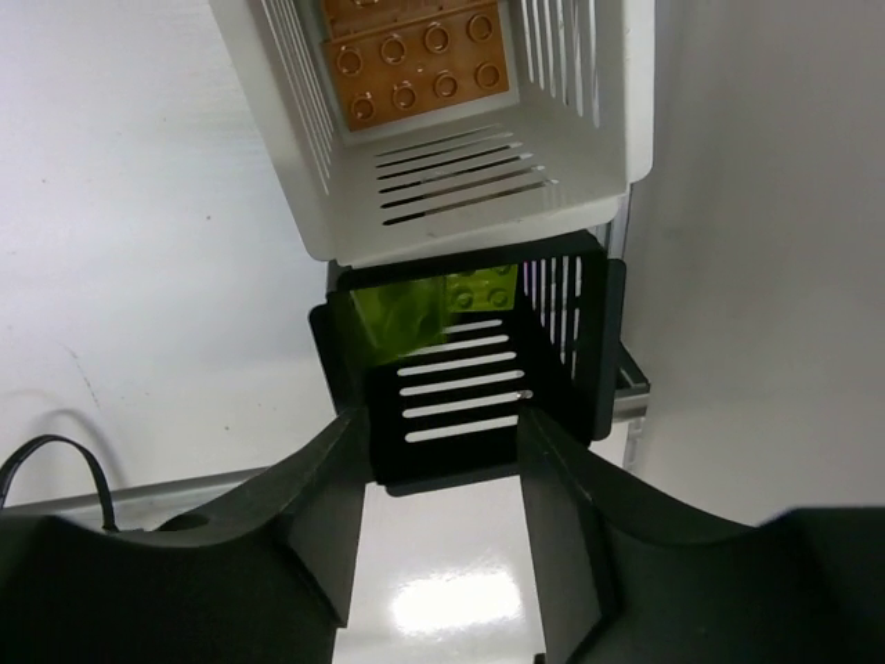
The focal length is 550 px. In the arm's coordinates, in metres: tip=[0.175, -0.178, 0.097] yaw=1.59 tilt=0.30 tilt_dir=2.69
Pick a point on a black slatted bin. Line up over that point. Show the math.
Black slatted bin: at (444, 404)
Where the gripper would land: (407, 242)
Gap right in the image: about 0.007 m
Gap up in the image: about -0.037 m
Image right, in the arm's axes = (cos(yaw), sin(yaw)) = (cos(1.59), sin(1.59)) = (-0.019, 1.000)
Image up, in the arm's axes = (-sin(yaw), cos(yaw)) = (-1.000, -0.019)
Move = gap right * image right + gap up * image up = 0.007 * (-0.019, 1.000) + (-0.037) * (-1.000, -0.019) = (0.037, 0.008) m
Target = tip + move = (0.175, -0.178) + (0.037, 0.008) = (0.212, -0.170) m
Distance to move = sqrt(0.037^2 + 0.008^2) = 0.038 m
Lined up before moving (within 0.02 m)? 0.038 >= 0.02, so no
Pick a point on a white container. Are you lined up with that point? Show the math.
White container: at (533, 162)
Where the gripper would land: (407, 242)
Gap right in the image: about 0.035 m
Gap up in the image: about 0.053 m
Image right, in the arm's axes = (cos(yaw), sin(yaw)) = (cos(1.59), sin(1.59)) = (-0.019, 1.000)
Image up, in the arm's axes = (-sin(yaw), cos(yaw)) = (-1.000, -0.019)
Move = gap right * image right + gap up * image up = 0.035 * (-0.019, 1.000) + 0.053 * (-1.000, -0.019) = (-0.054, 0.034) m
Target = tip + move = (0.175, -0.178) + (-0.054, 0.034) = (0.121, -0.144) m
Distance to move = sqrt((-0.054)^2 + 0.034^2) = 0.064 m
Lined up (within 0.02 m)? 0.064 >= 0.02, so no
